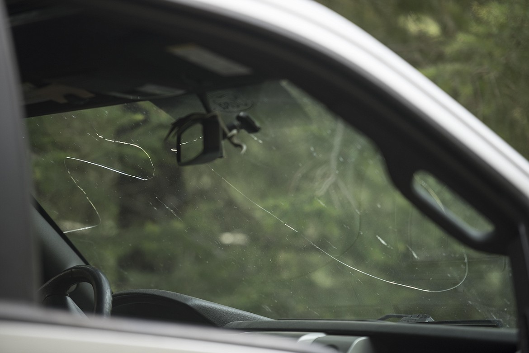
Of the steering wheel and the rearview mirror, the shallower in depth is the rearview mirror.
